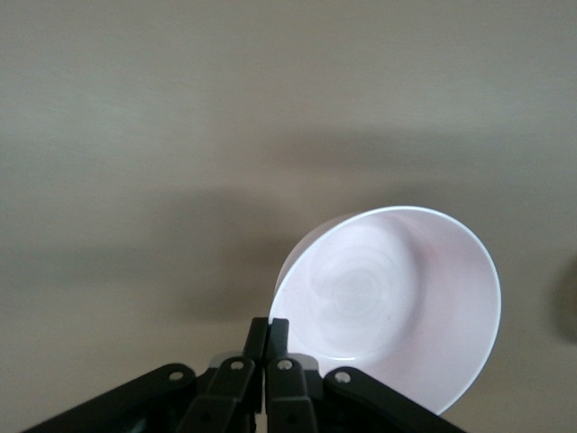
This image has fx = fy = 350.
What's the depth to the pink bowl at column 397, row 298? Answer in a sentence.
Relative to the camera, the pink bowl at column 397, row 298 sits at a depth of 222 millimeters.

Find the depth of point column 425, row 77. Answer in a sentence.
Point column 425, row 77 appears at a camera distance of 287 millimeters.

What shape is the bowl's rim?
Round

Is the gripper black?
Yes, it is

How much more distant from the viewpoint is point column 177, row 22 than point column 308, row 408? Answer in a sentence.
Seen from the camera, point column 177, row 22 lies further off than point column 308, row 408 by about 164 millimeters.

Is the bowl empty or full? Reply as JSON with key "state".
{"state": "empty"}

